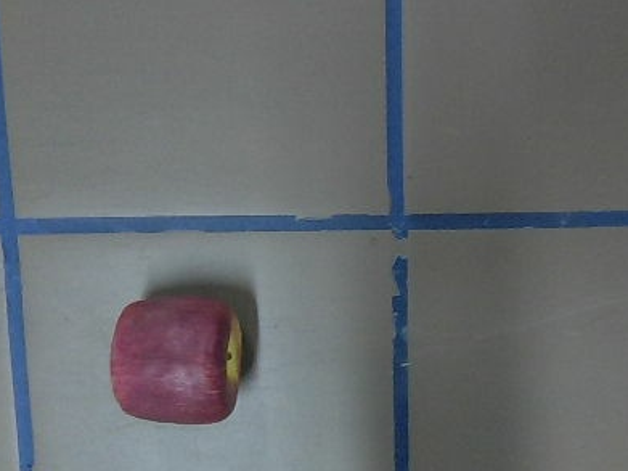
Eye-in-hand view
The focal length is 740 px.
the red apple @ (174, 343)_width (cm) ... 7.1
